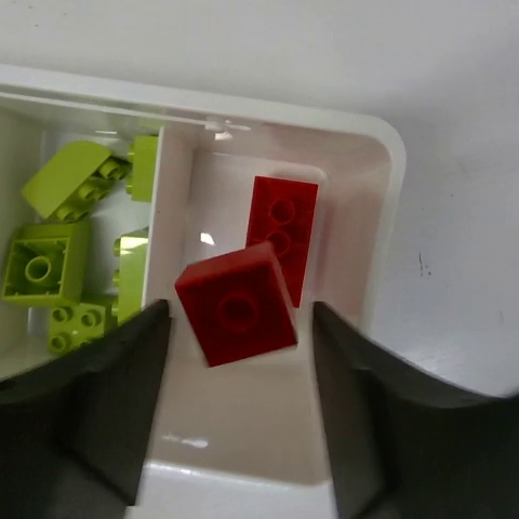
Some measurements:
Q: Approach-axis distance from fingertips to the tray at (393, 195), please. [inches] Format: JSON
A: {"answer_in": 1.1}
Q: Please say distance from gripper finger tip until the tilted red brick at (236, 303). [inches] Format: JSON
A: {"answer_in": 0.2}
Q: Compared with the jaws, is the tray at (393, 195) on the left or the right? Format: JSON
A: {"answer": "right"}
